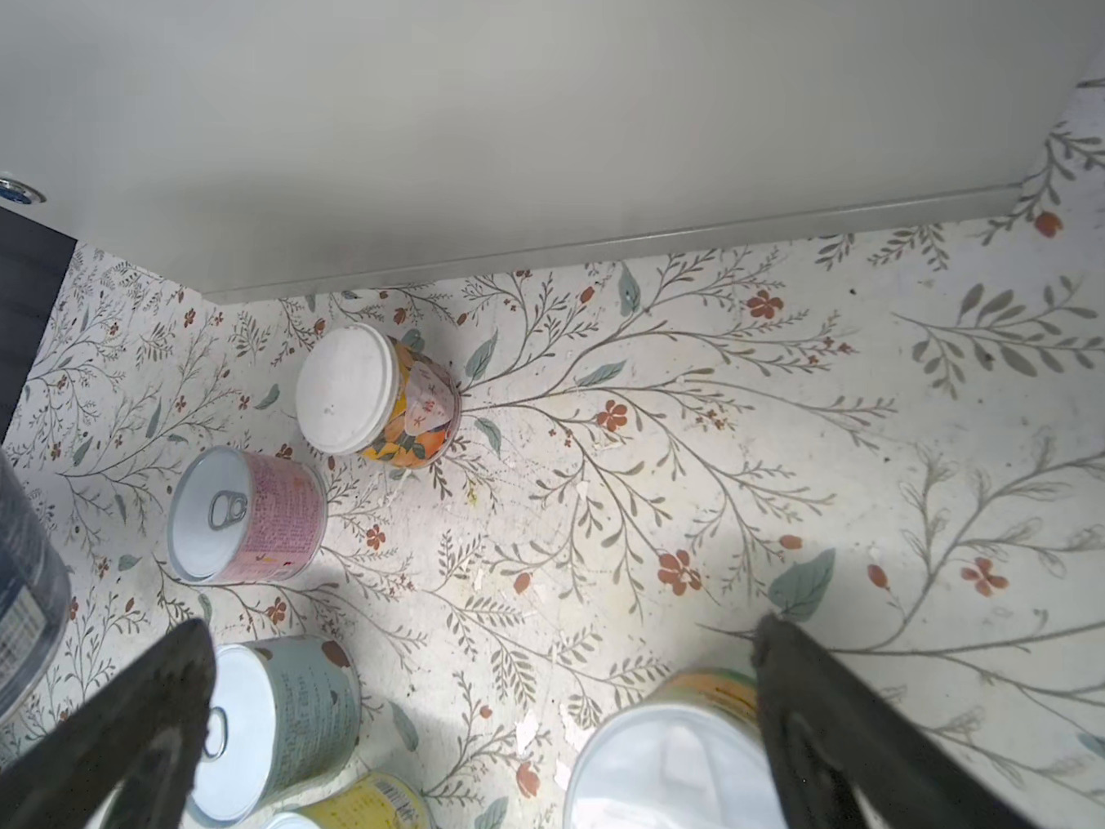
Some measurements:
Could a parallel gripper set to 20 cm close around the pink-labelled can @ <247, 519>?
Yes
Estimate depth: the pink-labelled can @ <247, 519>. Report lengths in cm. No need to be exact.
Seen from the camera, the pink-labelled can @ <247, 519> lies at a depth of 31 cm.
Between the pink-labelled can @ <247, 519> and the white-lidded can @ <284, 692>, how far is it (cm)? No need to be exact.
The distance separating the white-lidded can @ <284, 692> and the pink-labelled can @ <247, 519> is roughly 9 cm.
